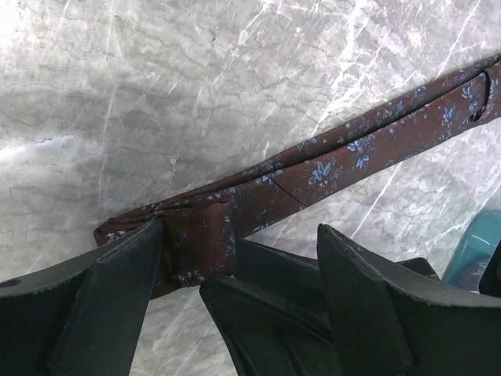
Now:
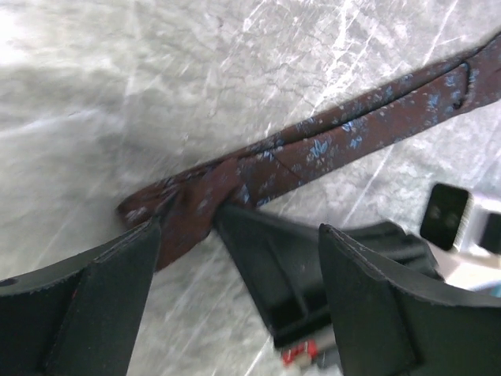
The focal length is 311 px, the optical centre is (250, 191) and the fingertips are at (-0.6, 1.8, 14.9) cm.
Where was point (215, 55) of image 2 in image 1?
[206, 71]
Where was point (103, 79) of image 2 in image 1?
[80, 102]
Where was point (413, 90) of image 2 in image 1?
[426, 104]
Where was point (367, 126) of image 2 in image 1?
[375, 144]
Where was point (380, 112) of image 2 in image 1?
[389, 128]
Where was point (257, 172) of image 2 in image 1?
[255, 198]
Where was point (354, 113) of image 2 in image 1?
[361, 131]
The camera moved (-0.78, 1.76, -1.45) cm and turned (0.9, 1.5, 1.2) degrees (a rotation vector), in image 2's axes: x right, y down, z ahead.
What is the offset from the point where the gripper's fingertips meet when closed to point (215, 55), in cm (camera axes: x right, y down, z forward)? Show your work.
Same point in image 1: (206, 71)
Lens distortion: small
Corrected for the turn = (206, 71) rotated by (-0.9, -1.5, -1.2) degrees = (195, 77)
Shift in y = 77 - 55 = 22 px
Pixels from centre = 77 - 191 = -114 px
Depth = (focal length · move down - pixels from centre · move ahead) / shift = (311 · 1.76 - (-114) · (-1.45)) / 22 = (547.36 - 165.3) / 22 = 382.06 / 22 = 17.4 cm
Right of the camera = (x - centre x) · depth / focal length = (215 - 250) · 17.4 / 311 = -2.0 cm
Down from the camera = (y - centre y) · depth / focal length = (55 - 191) · 17.4 / 311 = -7.6 cm
From the fingertips = (right, down, depth) - fingertips = (-2.0, -7.6, 17.4) - (-0.6, 1.8, 14.9) = (-1.4, -9.4, 2.5) cm
Would closing now pinch that exact spot? no
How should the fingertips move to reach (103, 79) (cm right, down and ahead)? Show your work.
Same point in image 1: (80, 102)
Lens distortion: small
Corrected for the turn = (80, 102) rotated by (-0.9, -1.5, -1.2) degrees = (68, 110)
Shift in x = 68 - 103 = -35 px
Pixels from centre = 68 - 250 = -182 px
Depth = (focal length · move right - pixels from centre · move ahead) / shift = (311 · (-0.78) - (-182) · (-1.45)) / (-35) = (-242.58 - 263.9) / (-35) = -506.48 / (-35) = 14.5 cm
Right of the camera = (x - centre x) · depth / focal length = (103 - 250) · 14.5 / 311 = -6.9 cm
Down from the camera = (y - centre y) · depth / focal length = (79 - 191) · 14.5 / 311 = -5.2 cm
From the fingertips = (right, down, depth) - fingertips = (-6.9, -5.2, 14.5) - (-0.6, 1.8, 14.9) = (-6.3, -7.0, -0.4) cm
Would closing now pinch that exact spot? no
